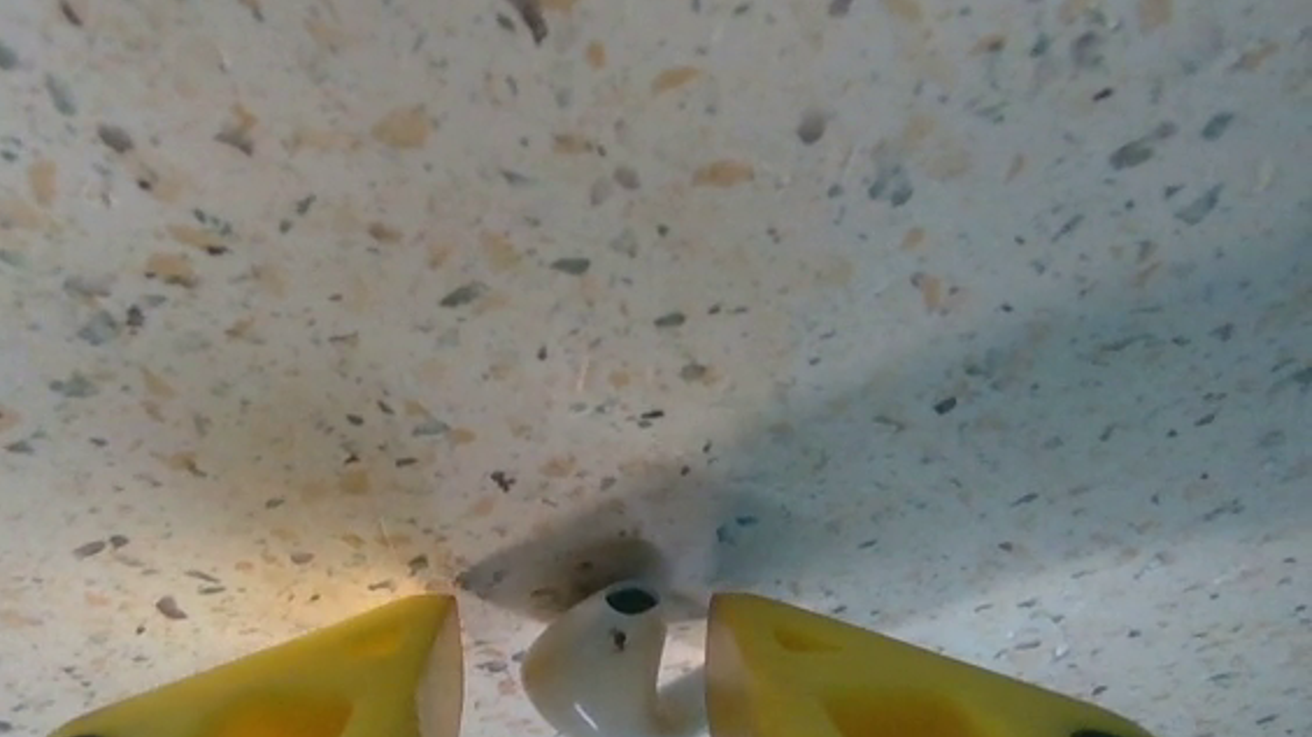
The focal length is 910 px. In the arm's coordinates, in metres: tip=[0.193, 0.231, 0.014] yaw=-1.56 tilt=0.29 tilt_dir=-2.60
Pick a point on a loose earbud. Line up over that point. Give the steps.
Loose earbud: at (612, 668)
Spot straight below the gripper: (584, 640)
Offset right in the image ≈ 0.002 m
Offset up in the image ≈ 0.002 m
Image right, in the arm's axes = (cos(yaw), sin(yaw)) = (cos(-1.56), sin(-1.56)) = (0.011, -1.000)
Image up, in the arm's axes = (-sin(yaw), cos(yaw)) = (1.000, 0.011)
Move = offset right · image right + offset up · image up = 0.002 · (0.011, -1.000) + 0.002 · (1.000, 0.011) = (0.002, -0.002) m
Target = tip + move = (0.193, 0.231) + (0.002, -0.002) = (0.195, 0.229) m
Length of the move = √(0.002² + (-0.002)²) = 0.003 m
Lined up to begin with (within 0.02 m)? 0.003 < 0.02, so yes
